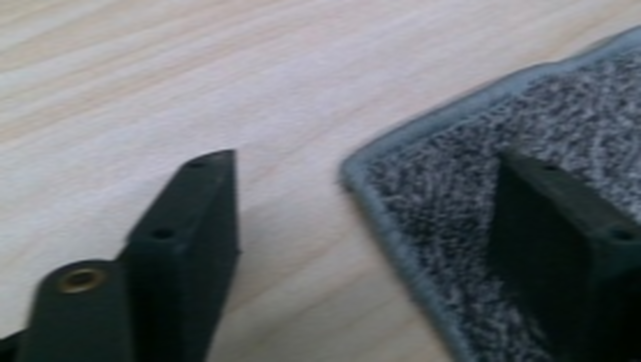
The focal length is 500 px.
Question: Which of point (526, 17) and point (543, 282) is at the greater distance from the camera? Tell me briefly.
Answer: Farther: point (526, 17)

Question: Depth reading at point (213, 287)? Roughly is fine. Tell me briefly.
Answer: Point (213, 287) sits about 3 in away.

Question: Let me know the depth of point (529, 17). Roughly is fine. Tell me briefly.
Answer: It's roughly 5 in from the lens.

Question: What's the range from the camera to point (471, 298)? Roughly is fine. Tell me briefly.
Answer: The camera is 4 in from point (471, 298).

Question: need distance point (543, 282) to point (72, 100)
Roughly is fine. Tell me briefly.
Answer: About 4 in apart.

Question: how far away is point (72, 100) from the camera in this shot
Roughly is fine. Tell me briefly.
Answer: Estimated at 5 in.

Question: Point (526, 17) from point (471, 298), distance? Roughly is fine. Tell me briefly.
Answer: ~3 in

